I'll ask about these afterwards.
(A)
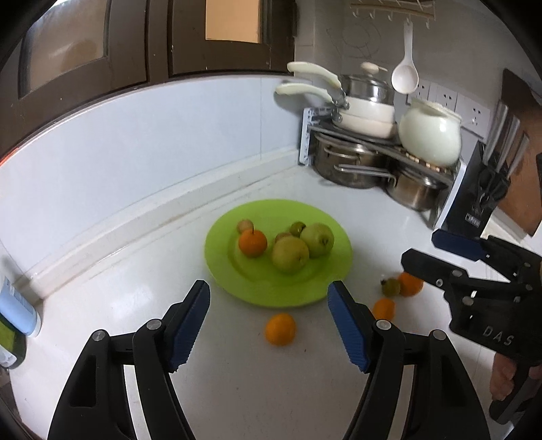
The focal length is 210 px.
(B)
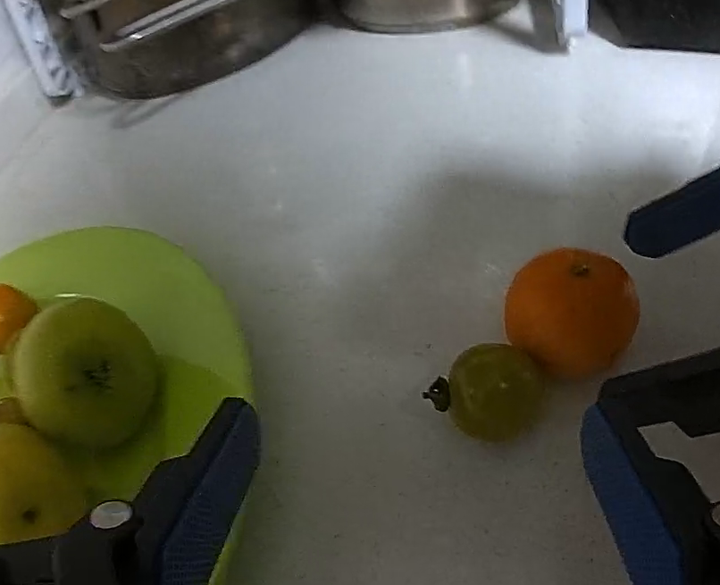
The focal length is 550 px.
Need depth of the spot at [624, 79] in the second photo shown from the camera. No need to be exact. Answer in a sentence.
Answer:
The distance from the camera to the spot at [624, 79] in the second photo shown comes out to 11 inches.
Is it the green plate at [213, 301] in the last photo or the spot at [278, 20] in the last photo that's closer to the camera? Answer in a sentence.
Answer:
Of the green plate at [213, 301] in the last photo and the spot at [278, 20] in the last photo, the camera is closer to the green plate at [213, 301] in the last photo.
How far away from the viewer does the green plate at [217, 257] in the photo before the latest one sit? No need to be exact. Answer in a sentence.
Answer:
The distance between the lens and the green plate at [217, 257] in the photo before the latest one is 11 inches.
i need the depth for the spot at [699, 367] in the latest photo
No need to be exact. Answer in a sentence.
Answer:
Looking through the camera, the spot at [699, 367] in the latest photo is about 4 inches away.
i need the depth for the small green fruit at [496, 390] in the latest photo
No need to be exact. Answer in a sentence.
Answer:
Relative to the camera, the small green fruit at [496, 390] in the latest photo sits at a depth of 6 inches.
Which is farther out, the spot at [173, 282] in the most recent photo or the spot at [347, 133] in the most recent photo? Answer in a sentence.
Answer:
For the spot at [173, 282] in the most recent photo versus the spot at [347, 133] in the most recent photo, the deeper object is the spot at [347, 133] in the most recent photo.
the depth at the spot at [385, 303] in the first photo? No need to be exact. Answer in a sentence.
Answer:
The distance from the camera to the spot at [385, 303] in the first photo is 8 inches.
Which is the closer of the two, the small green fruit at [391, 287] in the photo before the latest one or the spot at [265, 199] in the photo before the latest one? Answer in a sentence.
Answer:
Comparing the small green fruit at [391, 287] in the photo before the latest one with the spot at [265, 199] in the photo before the latest one, the nearer to the camera is the small green fruit at [391, 287] in the photo before the latest one.
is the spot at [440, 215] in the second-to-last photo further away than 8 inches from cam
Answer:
Yes.
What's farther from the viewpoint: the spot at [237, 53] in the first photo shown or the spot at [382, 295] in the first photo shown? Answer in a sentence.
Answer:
Of the spot at [237, 53] in the first photo shown and the spot at [382, 295] in the first photo shown, the more distant from the viewpoint is the spot at [237, 53] in the first photo shown.
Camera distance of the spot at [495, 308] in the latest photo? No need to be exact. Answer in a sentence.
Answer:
The image puts the spot at [495, 308] in the latest photo at a depth of 7 inches.
